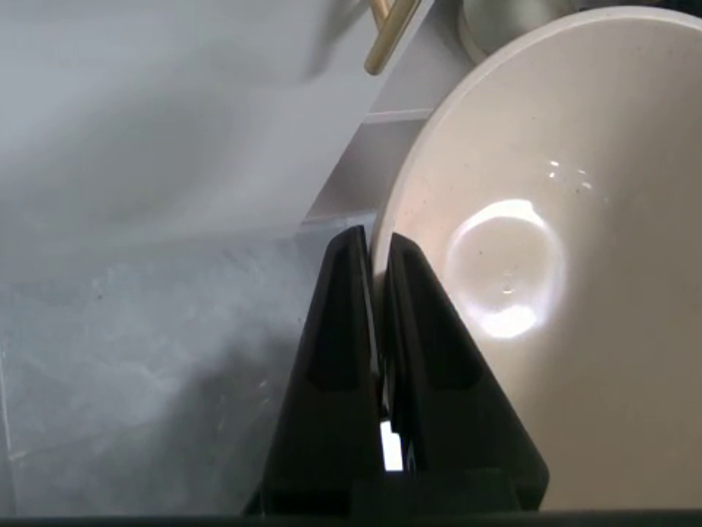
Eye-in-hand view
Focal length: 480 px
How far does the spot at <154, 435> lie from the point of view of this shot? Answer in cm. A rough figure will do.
68cm.
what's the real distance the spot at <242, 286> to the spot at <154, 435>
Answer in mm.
257mm or so.
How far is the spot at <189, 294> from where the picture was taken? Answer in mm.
737mm from the camera.
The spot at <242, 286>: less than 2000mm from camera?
Yes.
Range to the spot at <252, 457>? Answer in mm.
Roughly 728mm from the viewpoint.
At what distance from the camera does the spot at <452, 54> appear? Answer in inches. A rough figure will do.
About 19in from the camera.
